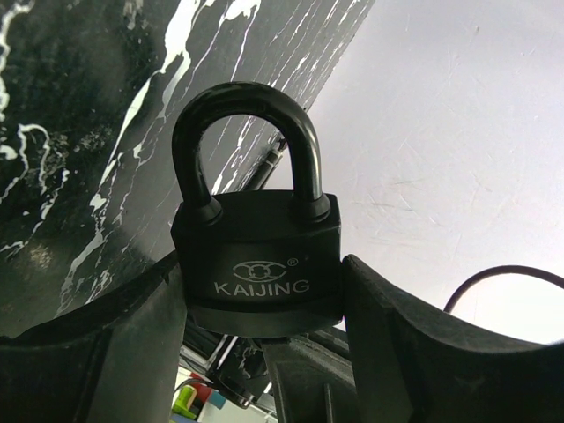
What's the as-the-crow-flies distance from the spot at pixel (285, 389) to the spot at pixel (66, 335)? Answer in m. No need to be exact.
about 0.13 meters

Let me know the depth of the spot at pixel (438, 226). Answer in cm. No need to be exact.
about 63 centimeters

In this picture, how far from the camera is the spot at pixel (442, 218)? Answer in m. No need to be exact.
about 0.62 meters

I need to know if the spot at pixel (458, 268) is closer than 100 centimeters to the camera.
yes

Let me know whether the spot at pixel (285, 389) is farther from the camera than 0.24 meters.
no

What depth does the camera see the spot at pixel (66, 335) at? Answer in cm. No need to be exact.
about 7 centimeters

